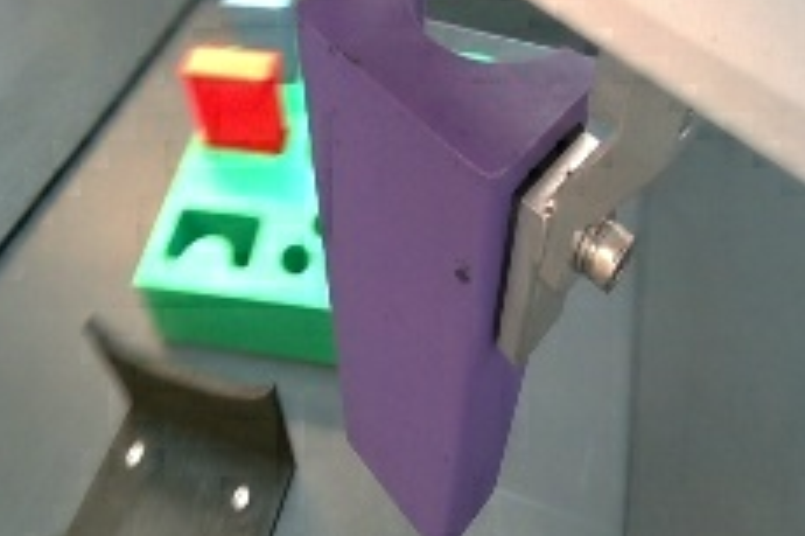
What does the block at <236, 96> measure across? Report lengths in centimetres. 6.6 centimetres
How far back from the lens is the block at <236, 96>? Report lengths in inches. 15.3 inches
